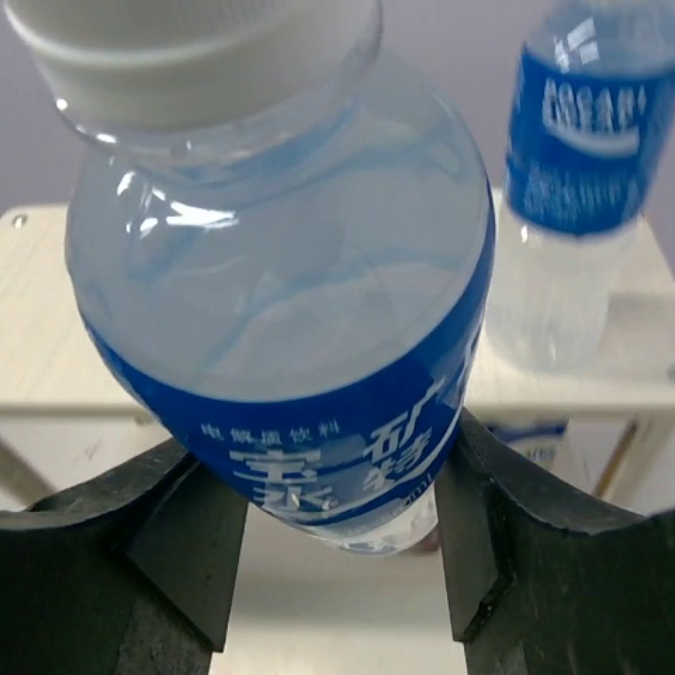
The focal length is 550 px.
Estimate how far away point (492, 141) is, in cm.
53.2
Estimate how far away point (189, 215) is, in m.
0.069
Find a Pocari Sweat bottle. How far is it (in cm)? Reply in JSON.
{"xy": [606, 62], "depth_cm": 20.1}
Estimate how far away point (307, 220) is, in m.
0.069
